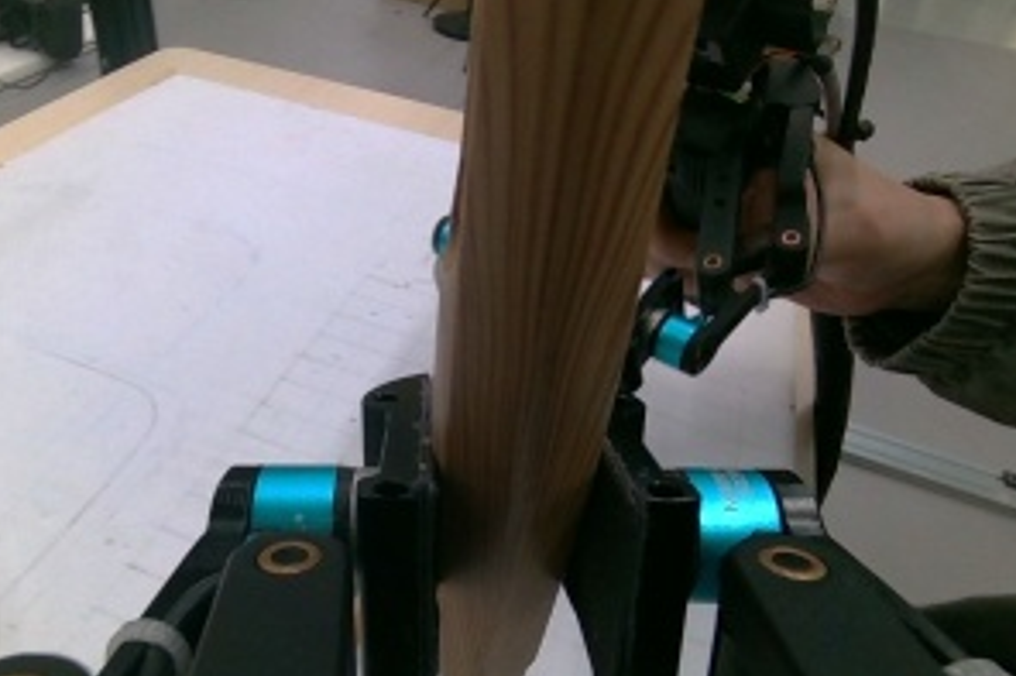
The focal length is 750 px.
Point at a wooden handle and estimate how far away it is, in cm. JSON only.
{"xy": [578, 53], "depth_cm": 5.8}
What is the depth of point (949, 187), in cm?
29.5
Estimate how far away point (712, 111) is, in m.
0.238
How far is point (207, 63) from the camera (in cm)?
67.8
